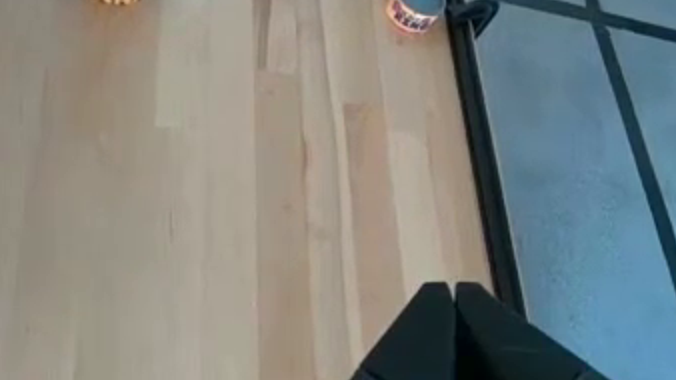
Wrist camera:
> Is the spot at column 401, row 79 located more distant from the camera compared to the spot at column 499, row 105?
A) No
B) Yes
A) No
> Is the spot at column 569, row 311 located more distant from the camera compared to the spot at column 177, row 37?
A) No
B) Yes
B) Yes
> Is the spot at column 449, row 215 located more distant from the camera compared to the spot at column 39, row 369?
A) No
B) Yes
B) Yes
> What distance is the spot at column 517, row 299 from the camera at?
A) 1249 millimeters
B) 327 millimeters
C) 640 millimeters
C) 640 millimeters
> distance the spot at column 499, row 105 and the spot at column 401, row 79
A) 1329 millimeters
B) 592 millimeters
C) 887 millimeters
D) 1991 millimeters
A) 1329 millimeters
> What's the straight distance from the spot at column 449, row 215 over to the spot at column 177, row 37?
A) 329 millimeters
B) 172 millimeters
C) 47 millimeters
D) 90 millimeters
A) 329 millimeters
